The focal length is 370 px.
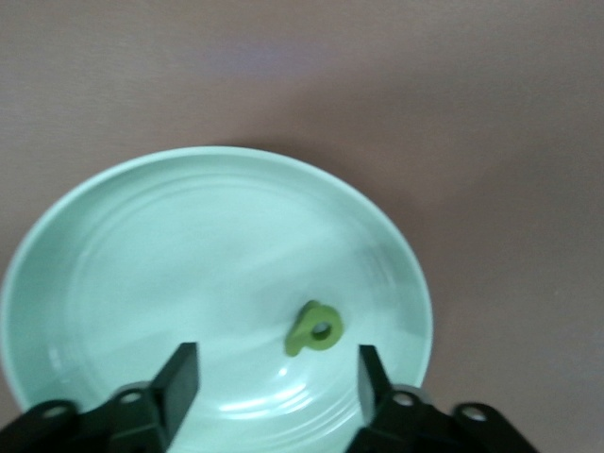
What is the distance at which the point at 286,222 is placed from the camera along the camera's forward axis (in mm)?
173

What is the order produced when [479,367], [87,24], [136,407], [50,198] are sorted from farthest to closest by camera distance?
[479,367], [50,198], [87,24], [136,407]

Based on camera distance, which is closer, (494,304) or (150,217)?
(150,217)

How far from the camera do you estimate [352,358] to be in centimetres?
20.0

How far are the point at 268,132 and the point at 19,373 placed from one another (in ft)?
0.522

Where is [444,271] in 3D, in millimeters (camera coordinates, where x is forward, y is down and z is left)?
(194, 23, -75)

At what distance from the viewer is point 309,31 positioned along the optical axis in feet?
0.503

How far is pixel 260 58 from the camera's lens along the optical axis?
0.155 meters

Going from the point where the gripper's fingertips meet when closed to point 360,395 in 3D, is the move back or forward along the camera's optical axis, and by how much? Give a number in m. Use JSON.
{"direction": "back", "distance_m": 0.020}

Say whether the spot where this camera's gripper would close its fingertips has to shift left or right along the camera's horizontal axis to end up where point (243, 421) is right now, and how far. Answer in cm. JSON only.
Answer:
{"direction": "left", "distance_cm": 2.4}

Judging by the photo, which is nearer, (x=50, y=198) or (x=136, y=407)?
(x=136, y=407)

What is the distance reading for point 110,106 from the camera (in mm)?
157

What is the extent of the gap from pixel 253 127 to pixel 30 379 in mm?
159

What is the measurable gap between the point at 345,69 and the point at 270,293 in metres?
0.112

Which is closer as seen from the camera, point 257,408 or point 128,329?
point 128,329

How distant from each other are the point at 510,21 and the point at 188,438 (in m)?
0.268

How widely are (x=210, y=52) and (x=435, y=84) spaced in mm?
99

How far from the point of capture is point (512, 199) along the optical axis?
18.3 centimetres

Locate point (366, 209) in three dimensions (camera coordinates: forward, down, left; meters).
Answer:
(0.155, -0.008, -0.026)

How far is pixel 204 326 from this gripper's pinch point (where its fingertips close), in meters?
0.050

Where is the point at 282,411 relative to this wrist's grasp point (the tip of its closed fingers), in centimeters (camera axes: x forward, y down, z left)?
(4.7, 4.7, 0.2)

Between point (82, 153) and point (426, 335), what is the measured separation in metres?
0.180

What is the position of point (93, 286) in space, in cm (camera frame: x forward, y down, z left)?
(17.6, 2.8, 10.2)

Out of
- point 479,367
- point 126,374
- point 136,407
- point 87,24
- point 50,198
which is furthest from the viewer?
point 479,367

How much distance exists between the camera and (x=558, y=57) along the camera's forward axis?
0.163 meters

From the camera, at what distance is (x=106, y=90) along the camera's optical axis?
15.5 centimetres

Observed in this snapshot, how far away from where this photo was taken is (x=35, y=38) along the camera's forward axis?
14.7cm
